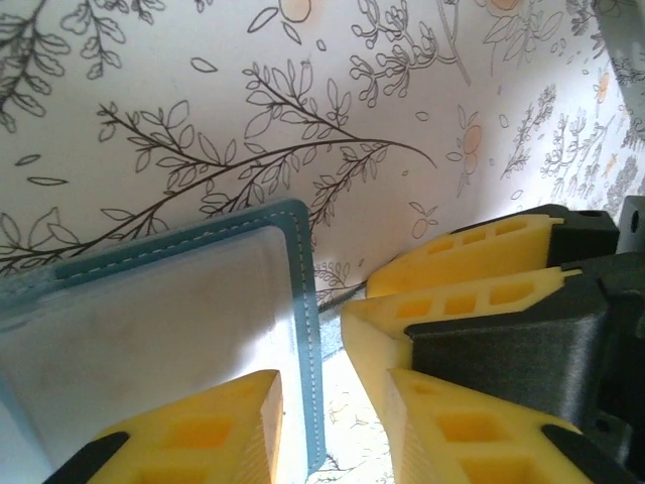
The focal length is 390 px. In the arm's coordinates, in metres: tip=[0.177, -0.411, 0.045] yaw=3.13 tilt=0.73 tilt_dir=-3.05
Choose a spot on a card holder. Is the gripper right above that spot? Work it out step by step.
Card holder: pixel (300, 303)
Spot straight below the gripper: (273, 339)
Offset right in the image ≈ 0.012 m
Offset up in the image ≈ 0.007 m
Image right, in the arm's axes = (cos(yaw), sin(yaw)) = (cos(3.13), sin(3.13)) = (-1.000, 0.012)
Image up, in the arm's axes = (-sin(yaw), cos(yaw)) = (-0.012, -1.000)
Move = offset right · image right + offset up · image up = 0.012 · (-1.000, 0.012) + 0.007 · (-0.012, -1.000) = (-0.012, -0.007) m
Target = tip + move = (0.177, -0.411) + (-0.012, -0.007) = (0.165, -0.418) m
Distance to move = √((-0.012)² + (-0.007)²) = 0.014 m
Lined up (within 0.02 m)? 0.014 < 0.02, so yes
